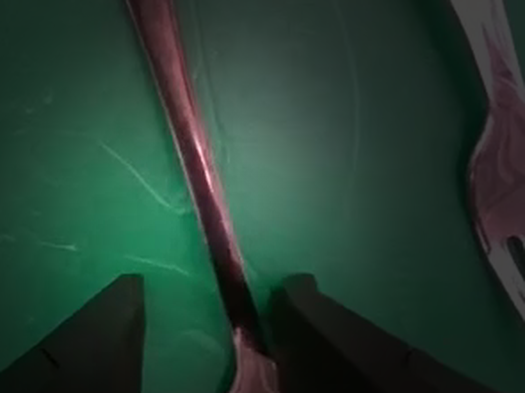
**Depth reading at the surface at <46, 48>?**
3.5 inches

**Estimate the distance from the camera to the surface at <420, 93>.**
4.0 inches

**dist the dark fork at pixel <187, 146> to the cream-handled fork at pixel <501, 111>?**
2.0 inches

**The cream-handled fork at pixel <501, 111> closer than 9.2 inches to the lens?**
Yep

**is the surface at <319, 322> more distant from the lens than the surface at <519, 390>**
Nope

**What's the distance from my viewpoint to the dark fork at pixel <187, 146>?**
3.6 inches

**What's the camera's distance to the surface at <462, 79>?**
4.1 inches

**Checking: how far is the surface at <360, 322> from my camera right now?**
3.4 inches

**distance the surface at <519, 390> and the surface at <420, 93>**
2.2 inches

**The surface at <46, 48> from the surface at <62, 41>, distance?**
0.1 inches

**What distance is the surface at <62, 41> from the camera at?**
3.5 inches

